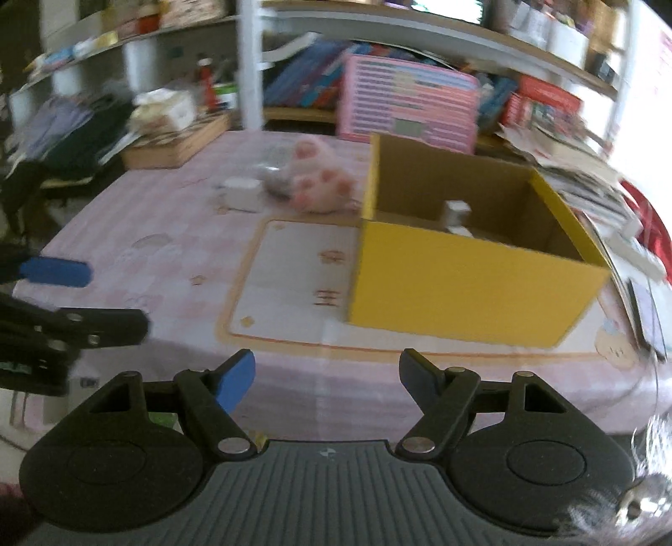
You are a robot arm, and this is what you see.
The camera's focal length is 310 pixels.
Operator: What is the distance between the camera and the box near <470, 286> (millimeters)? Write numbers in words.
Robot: two hundred thirty-one millimetres
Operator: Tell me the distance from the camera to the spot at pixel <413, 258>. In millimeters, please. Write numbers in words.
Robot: two hundred twenty-four millimetres
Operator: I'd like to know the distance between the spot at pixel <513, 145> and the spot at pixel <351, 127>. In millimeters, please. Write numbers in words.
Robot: three hundred fifty-eight millimetres
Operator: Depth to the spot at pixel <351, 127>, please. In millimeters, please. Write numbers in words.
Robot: six hundred thirty-nine millimetres
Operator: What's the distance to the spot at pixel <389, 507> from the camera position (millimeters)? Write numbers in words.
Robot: thirty-eight millimetres
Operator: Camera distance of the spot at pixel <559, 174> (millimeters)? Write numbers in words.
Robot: four hundred eighty-seven millimetres
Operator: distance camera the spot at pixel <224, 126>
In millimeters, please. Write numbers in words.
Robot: six hundred seventy-eight millimetres
